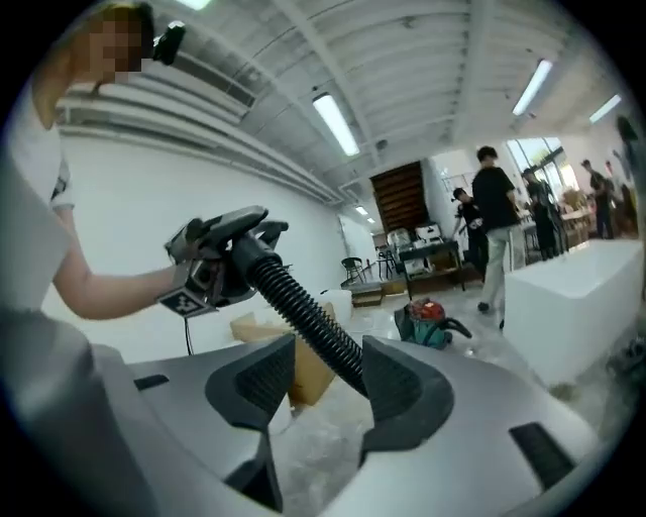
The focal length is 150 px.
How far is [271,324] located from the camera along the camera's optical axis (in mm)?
1038

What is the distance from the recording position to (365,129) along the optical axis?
1742mm

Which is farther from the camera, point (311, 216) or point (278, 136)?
point (311, 216)

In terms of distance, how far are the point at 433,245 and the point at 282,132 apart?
2.819 m

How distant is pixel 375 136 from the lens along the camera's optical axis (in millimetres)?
2090

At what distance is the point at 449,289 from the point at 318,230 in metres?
2.867

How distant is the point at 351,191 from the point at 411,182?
154.5cm

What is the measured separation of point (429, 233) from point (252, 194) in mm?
3775

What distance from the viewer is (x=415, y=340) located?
1201 mm

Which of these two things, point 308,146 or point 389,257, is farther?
point 389,257

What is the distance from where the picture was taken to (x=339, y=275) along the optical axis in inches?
149.09

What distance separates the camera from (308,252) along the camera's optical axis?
2824 millimetres

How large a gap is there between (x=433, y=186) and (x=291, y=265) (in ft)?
11.489

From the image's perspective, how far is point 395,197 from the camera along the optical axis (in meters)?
3.715

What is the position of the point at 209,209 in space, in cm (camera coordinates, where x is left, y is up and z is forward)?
(124.7, 55.0, 136.3)

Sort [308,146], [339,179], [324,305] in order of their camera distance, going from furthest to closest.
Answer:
[339,179], [308,146], [324,305]

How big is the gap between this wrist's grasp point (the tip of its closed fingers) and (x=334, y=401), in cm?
124.3

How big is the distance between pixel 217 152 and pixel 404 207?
174.60 inches

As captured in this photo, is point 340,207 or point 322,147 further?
point 340,207

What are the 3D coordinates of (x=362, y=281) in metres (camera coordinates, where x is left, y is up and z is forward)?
(-0.943, -0.521, 3.775)

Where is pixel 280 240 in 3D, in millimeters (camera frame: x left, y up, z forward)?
(689, 301, 2248)

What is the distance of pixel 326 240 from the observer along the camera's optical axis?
359.2cm

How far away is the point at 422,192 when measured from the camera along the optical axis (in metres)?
3.475

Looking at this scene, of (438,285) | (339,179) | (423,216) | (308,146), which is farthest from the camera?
(423,216)

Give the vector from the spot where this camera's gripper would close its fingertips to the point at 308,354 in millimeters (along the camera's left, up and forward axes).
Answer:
(111, -592, 838)

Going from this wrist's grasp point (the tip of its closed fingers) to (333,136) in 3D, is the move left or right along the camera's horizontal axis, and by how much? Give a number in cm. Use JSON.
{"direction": "right", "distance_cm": 12.4}

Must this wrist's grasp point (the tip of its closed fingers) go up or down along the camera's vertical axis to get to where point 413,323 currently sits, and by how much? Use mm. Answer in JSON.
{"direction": "down", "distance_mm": 521}
